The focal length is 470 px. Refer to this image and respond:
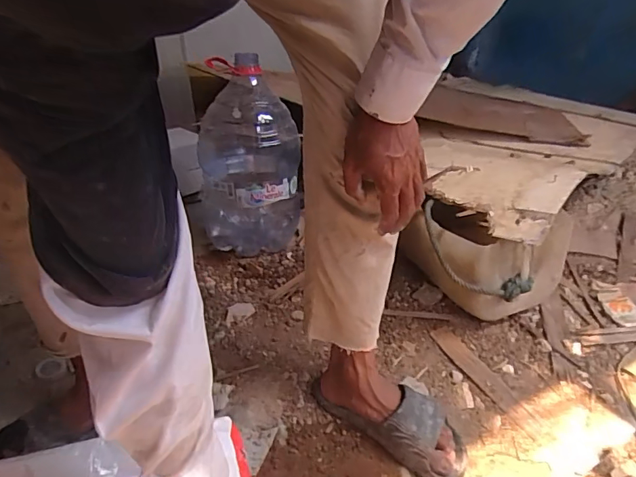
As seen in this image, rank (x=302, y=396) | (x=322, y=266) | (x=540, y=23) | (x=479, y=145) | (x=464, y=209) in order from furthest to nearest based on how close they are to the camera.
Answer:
1. (x=540, y=23)
2. (x=479, y=145)
3. (x=464, y=209)
4. (x=302, y=396)
5. (x=322, y=266)

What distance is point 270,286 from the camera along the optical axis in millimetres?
1080

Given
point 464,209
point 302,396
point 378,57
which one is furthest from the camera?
point 464,209

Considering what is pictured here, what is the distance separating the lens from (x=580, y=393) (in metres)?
0.886

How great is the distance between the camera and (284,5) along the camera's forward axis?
0.529 metres

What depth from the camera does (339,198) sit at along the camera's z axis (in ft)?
2.104

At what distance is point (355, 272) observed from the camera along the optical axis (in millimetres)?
675

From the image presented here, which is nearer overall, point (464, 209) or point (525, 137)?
point (464, 209)

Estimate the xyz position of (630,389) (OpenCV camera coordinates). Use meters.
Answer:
(0.604, 0.293, 0.906)

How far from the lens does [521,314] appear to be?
1036 mm

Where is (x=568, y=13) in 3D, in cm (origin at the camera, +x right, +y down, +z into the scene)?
(108.0, -97.1, 201.9)

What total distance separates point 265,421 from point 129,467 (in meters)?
0.250

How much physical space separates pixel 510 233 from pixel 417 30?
0.533 metres

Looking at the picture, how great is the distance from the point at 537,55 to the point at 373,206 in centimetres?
187.0

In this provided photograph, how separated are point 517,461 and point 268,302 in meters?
0.558

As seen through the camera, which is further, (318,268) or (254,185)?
(254,185)

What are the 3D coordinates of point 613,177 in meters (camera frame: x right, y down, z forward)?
(0.920, -0.189, 1.459)

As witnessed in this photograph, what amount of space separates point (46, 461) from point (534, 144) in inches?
59.96

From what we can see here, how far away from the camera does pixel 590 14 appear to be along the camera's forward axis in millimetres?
1988

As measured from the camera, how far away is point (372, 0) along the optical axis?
53.5 centimetres

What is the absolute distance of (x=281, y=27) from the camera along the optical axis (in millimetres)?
548

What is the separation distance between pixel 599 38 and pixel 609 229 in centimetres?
113.4

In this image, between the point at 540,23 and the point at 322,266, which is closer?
the point at 322,266
